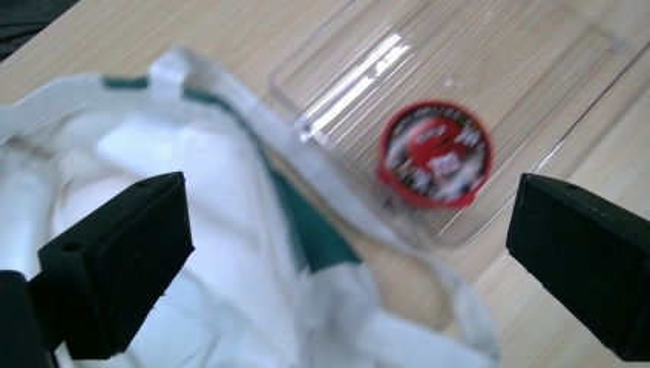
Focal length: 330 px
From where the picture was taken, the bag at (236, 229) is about 23.9 centimeters away.
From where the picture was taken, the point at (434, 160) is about 22.1 centimeters away.
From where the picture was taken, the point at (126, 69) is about 31.8 centimeters away.
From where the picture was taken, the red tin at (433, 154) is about 22.2 centimeters away.
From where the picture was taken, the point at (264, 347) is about 24.0 centimeters away.
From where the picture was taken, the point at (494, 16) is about 29.9 centimeters away.
